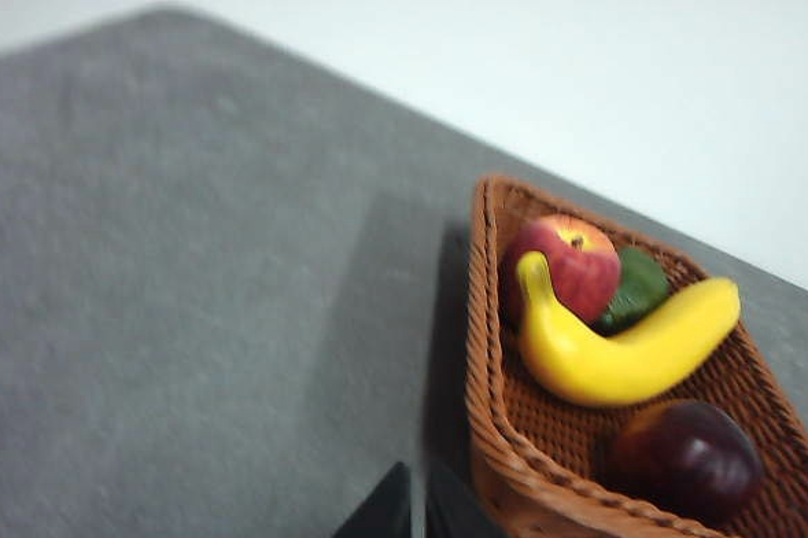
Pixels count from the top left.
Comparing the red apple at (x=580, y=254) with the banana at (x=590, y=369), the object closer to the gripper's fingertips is the banana.
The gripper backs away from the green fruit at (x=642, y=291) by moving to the left.
